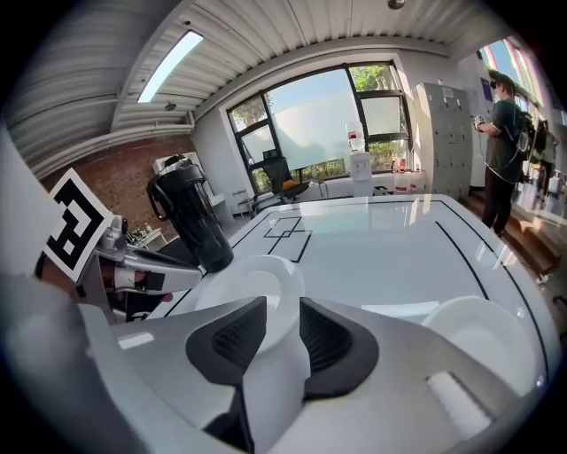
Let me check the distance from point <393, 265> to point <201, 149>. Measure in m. approx. 3.87m
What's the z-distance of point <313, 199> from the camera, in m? approx. 2.57m
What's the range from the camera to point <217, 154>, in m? approx. 2.64m
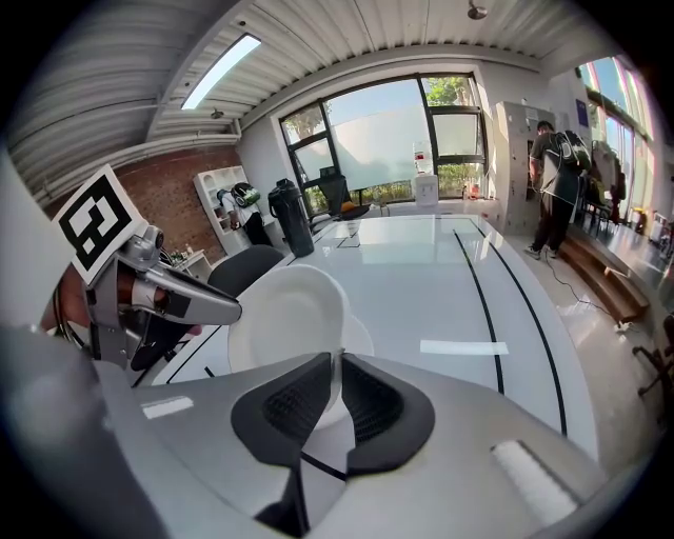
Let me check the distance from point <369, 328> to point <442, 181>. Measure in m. approx. 3.14m
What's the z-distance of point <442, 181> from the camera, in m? approx. 2.20m
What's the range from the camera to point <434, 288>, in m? approx. 0.22m
